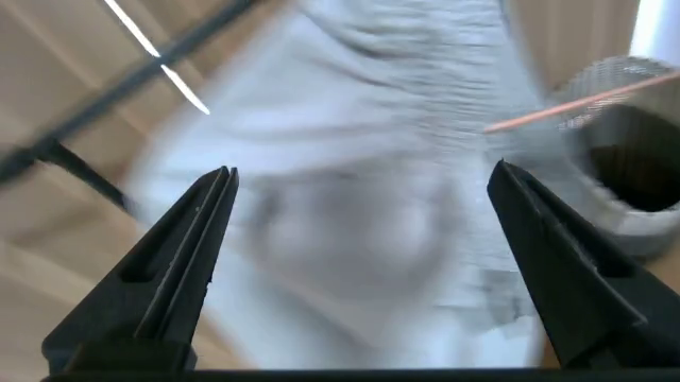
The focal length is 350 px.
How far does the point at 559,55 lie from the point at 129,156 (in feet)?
3.774

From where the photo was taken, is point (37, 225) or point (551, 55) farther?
point (551, 55)

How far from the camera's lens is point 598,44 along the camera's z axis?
1019mm

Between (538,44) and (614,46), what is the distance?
1.115 feet

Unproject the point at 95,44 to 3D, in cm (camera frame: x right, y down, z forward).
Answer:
(-40.2, -25.1, 57.4)

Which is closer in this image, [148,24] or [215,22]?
[215,22]

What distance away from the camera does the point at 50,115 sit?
598mm

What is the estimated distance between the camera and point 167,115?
67.3 cm

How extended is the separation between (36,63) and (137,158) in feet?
0.704

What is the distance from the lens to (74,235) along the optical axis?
70.7 cm

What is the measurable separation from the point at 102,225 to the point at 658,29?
1.637m

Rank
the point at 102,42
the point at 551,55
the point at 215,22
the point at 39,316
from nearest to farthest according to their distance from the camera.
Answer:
1. the point at 215,22
2. the point at 102,42
3. the point at 39,316
4. the point at 551,55

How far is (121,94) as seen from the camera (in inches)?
16.27

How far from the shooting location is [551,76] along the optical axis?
3.340 feet

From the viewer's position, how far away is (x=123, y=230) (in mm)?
755

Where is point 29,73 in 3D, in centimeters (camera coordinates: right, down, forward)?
(-50.0, -19.6, 56.0)

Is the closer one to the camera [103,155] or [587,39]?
[103,155]

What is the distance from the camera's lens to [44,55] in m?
0.556

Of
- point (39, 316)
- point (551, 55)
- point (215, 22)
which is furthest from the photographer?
point (551, 55)

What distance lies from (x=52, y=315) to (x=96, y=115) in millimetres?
601

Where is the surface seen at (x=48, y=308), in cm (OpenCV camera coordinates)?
(-62.5, 25.2, 74.7)

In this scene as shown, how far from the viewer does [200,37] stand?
40.5 cm

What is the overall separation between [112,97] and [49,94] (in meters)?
0.285
